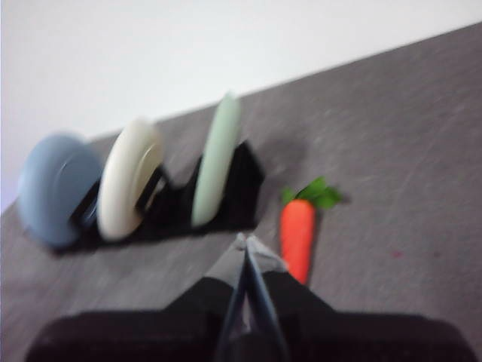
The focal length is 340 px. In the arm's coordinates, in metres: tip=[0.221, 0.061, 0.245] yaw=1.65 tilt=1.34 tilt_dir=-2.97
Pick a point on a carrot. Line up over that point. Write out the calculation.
Carrot: pixel (298, 213)
Going straight down, the gripper lands: below the image
Gap right in the image ≈ 0.000 m
Gap up in the image ≈ 0.225 m
Image right, in the arm's axes = (cos(yaw), sin(yaw)) = (cos(1.65), sin(1.65)) = (-0.079, 0.997)
Image up, in the arm's axes = (-sin(yaw), cos(yaw)) = (-0.997, -0.079)
Move = gap right × image right + gap up × image up = 0.000 × (-0.079, 0.997) + 0.225 × (-0.997, -0.079) = (-0.224, -0.018) m
New position = tip + move = (0.221, 0.061) + (-0.224, -0.018) = (-0.003, 0.043) m
Length of the move = √((-0.224)² + (-0.018)²) = 0.225 m
Lined up to begin with (within 0.02 m)? 0.225 ≥ 0.02, so no
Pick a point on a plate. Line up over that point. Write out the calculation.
Plate: pixel (134, 157)
Going straight down, the gripper lands: below the image
Gap right in the image ≈ -0.192 m
Gap up in the image ≈ 0.296 m
Image right, in the arm's axes = (cos(yaw), sin(yaw)) = (cos(1.65), sin(1.65)) = (-0.079, 0.997)
Image up, in the arm's axes = (-sin(yaw), cos(yaw)) = (-0.997, -0.079)
Move = gap right × image right + gap up × image up = -0.192 × (-0.079, 0.997) + 0.296 × (-0.997, -0.079) = (-0.280, -0.215) m
New position = tip + move = (0.221, 0.061) + (-0.280, -0.215) = (-0.059, -0.154) m
Length of the move = √((-0.280)² + (-0.215)²) = 0.353 m
Lined up to begin with (within 0.02 m)? 0.353 ≥ 0.02, so no
